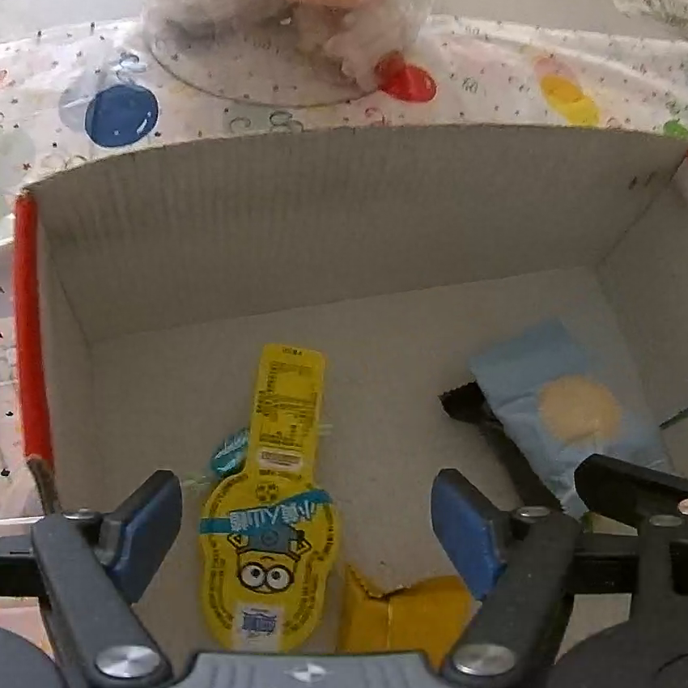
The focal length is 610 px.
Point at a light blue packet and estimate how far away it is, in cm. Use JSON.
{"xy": [570, 413], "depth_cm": 22.7}
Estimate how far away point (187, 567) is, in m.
0.226
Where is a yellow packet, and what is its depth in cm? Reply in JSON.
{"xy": [403, 613], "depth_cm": 20.9}
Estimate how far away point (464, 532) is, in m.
0.114
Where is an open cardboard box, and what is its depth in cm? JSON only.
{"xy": [355, 220], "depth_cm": 23.5}
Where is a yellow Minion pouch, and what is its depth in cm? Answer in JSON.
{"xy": [269, 527], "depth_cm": 22.3}
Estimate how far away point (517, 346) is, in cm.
24.9
